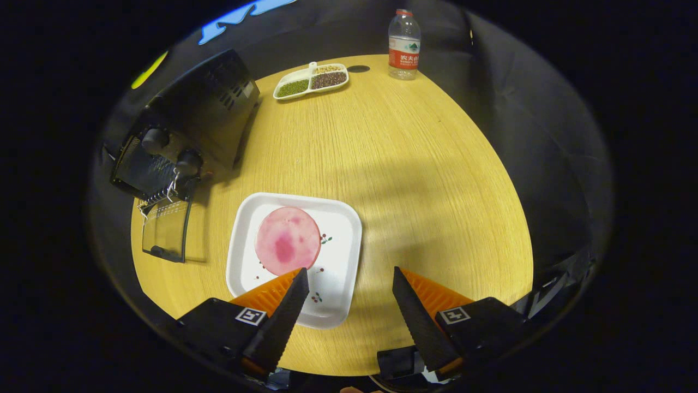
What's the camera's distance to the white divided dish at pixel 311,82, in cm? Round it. 29 cm
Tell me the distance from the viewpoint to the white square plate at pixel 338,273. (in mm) 164 mm
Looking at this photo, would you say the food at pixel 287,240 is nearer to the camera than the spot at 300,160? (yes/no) yes
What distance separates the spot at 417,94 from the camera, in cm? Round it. 27 cm
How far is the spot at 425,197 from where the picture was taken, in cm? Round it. 19 cm
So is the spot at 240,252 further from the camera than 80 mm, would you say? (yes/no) yes
